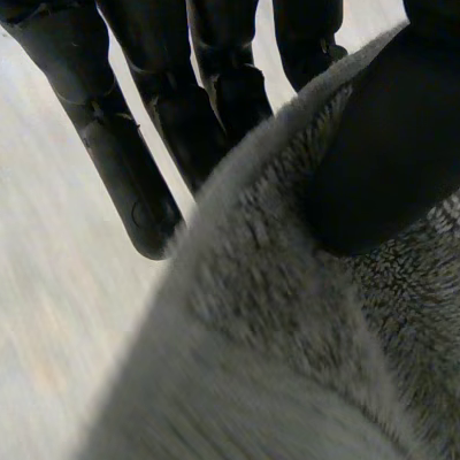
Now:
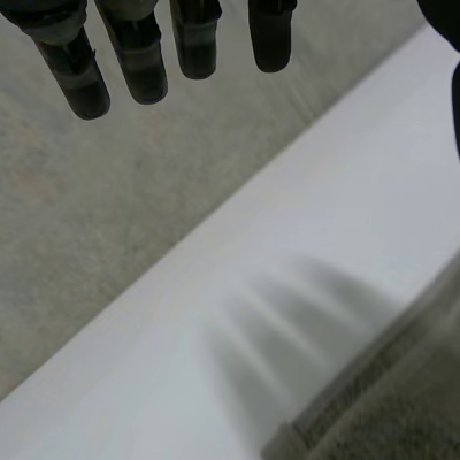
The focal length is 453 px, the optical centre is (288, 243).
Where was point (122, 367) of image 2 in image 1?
out of view
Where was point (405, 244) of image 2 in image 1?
out of view
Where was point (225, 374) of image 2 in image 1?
out of view
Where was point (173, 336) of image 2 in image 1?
out of view
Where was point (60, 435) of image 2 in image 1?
out of view
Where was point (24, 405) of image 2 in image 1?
out of view
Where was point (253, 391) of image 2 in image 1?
out of view
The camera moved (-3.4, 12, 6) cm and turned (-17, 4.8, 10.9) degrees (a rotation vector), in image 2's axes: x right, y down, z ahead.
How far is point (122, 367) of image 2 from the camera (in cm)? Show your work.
Same point in image 1: out of view, so can't triangulate
Depth: about 38.5 cm
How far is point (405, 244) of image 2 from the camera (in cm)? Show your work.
Same point in image 1: out of view, so can't triangulate
Depth: about 29.1 cm
